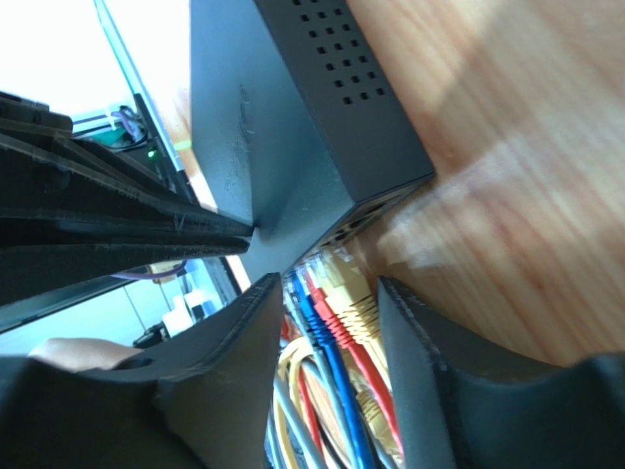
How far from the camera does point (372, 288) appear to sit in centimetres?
16.2

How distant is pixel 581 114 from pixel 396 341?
66 mm

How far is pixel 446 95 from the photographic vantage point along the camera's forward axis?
0.303 feet

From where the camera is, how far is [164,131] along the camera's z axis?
0.52m

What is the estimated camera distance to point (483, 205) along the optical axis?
0.310 ft

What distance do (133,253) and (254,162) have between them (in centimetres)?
5.2

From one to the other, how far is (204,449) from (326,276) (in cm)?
9.7

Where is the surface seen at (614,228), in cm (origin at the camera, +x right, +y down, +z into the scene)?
(5.2, -0.1, 6.9)

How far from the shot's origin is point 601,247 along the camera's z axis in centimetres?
7.2

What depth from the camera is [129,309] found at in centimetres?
456.4

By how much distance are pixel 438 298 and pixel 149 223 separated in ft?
0.33

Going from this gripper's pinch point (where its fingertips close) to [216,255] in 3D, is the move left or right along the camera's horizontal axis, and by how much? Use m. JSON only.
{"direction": "left", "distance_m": 0.047}

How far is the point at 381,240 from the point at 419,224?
25 millimetres

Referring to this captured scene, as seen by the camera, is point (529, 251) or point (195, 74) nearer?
point (529, 251)

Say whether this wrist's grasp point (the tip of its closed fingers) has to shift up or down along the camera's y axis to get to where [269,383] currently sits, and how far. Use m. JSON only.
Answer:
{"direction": "down", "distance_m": 0.019}

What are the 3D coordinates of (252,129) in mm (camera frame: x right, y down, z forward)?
(-20, -35, 143)

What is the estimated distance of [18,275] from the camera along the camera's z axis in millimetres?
123

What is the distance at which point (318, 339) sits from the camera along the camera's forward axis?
0.16 meters

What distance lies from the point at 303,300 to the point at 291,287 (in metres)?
0.01

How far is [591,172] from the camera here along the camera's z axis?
69 mm

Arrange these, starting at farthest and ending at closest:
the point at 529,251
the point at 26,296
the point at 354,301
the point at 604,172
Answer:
the point at 354,301 → the point at 26,296 → the point at 529,251 → the point at 604,172

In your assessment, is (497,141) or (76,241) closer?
(497,141)

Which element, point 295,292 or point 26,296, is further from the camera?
point 295,292

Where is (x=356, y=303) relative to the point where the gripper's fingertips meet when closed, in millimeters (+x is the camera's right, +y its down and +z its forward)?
(7, 8, 3)

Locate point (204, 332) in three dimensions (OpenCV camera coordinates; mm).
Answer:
(-23, 21, 92)

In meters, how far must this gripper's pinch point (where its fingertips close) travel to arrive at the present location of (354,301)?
0.01

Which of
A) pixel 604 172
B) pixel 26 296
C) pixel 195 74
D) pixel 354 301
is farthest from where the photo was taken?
pixel 195 74
